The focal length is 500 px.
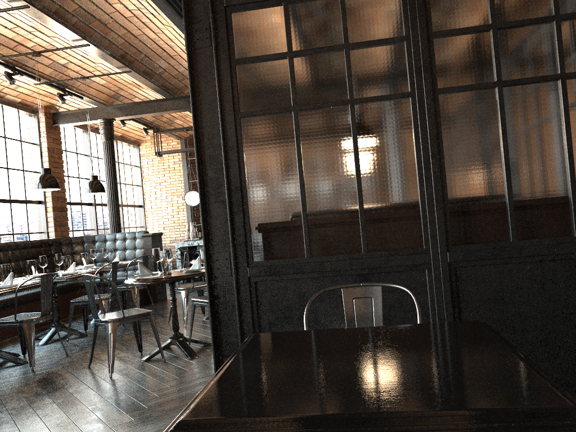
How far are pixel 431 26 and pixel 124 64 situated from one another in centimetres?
528

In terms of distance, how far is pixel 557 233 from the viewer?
8.43 feet

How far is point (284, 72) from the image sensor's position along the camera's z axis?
2.76 metres

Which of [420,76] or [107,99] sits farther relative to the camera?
[107,99]

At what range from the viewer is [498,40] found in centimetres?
259

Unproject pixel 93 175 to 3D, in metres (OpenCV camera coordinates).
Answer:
(-2.74, -0.57, 7.03)

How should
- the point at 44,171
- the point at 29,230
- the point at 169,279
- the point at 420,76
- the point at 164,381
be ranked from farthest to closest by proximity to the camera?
the point at 29,230 → the point at 44,171 → the point at 169,279 → the point at 164,381 → the point at 420,76

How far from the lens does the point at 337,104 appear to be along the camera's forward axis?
8.89ft

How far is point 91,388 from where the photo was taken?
12.6ft

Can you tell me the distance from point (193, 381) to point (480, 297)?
224 centimetres

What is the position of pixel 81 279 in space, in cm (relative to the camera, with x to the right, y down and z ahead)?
(-339, 104, 820)

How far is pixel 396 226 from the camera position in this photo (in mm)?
2683

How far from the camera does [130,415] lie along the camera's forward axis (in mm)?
3197

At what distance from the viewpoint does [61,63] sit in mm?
7042

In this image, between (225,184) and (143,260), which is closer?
(225,184)

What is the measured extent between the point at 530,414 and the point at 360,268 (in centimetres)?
175

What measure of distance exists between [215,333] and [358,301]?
1019 millimetres

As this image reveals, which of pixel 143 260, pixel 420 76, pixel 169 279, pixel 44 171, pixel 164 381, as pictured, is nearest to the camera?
pixel 420 76

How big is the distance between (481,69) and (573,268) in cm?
113

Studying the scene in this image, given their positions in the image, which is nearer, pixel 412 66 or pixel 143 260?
pixel 412 66

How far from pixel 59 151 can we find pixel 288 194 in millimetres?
7822

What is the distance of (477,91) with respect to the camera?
2.62 m

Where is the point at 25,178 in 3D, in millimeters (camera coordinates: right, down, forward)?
(-4493, -640, 8541)
